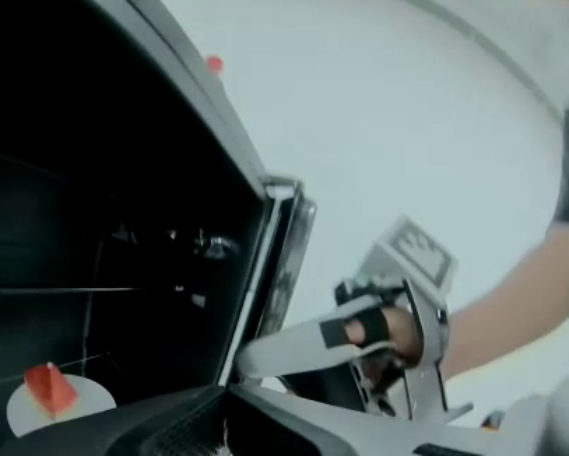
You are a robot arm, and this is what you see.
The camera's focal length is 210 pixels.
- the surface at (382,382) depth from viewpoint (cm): 15
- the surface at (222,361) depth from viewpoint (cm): 26
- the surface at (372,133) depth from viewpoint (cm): 63
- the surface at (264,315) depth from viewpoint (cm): 28
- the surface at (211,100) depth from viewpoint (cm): 14
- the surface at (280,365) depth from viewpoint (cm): 12
